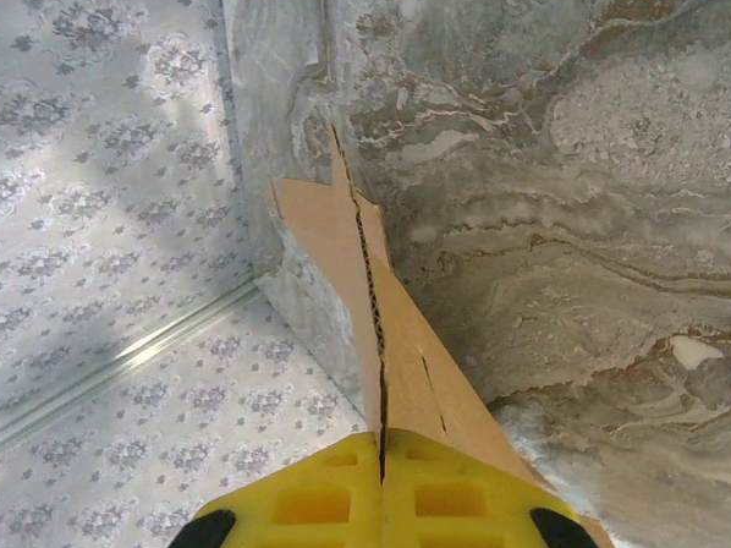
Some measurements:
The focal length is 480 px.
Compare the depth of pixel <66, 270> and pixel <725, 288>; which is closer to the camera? pixel <725, 288>
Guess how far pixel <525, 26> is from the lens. around 20.1 centimeters
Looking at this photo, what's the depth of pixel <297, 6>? around 31.7 centimeters
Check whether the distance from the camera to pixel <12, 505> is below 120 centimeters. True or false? true
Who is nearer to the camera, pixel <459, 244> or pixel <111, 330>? pixel <459, 244>
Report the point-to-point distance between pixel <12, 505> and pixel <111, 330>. around 25.2 centimeters
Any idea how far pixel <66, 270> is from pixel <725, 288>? around 60.1 centimeters
